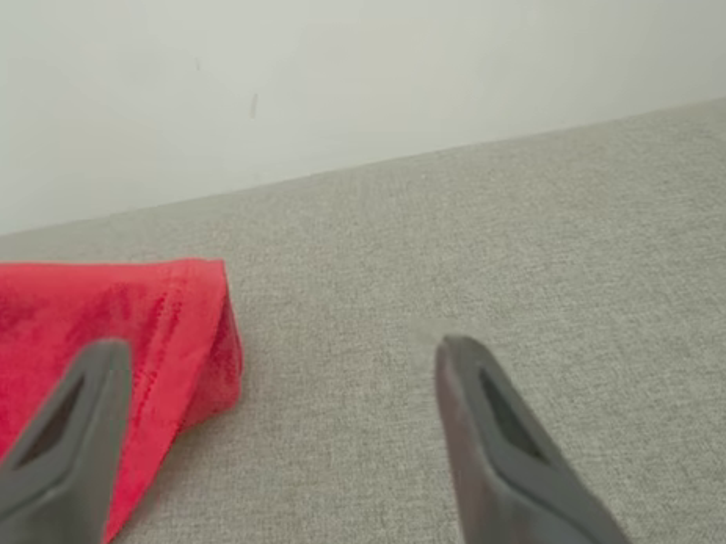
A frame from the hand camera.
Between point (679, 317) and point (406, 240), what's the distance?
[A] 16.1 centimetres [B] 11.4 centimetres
B
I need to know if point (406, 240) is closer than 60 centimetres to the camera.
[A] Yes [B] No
A
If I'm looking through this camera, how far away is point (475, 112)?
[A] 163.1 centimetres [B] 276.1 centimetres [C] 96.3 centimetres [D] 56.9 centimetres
D
